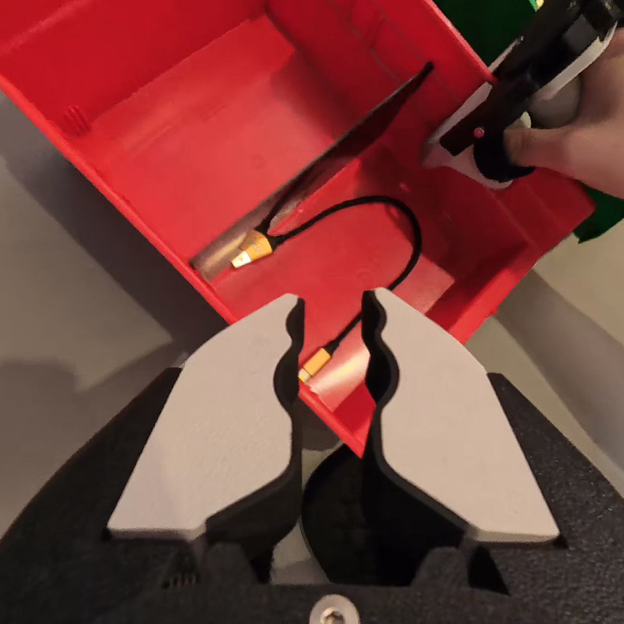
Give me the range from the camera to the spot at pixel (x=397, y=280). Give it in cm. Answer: Approximately 32.8 cm.
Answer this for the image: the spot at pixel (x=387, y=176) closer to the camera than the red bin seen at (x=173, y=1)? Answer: No.
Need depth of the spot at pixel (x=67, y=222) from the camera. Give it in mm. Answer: Approximately 295 mm.
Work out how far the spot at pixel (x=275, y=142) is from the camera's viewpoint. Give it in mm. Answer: Approximately 325 mm.
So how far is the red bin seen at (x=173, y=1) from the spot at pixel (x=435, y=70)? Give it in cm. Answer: Approximately 16.5 cm.
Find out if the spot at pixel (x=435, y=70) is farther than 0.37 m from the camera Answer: No.
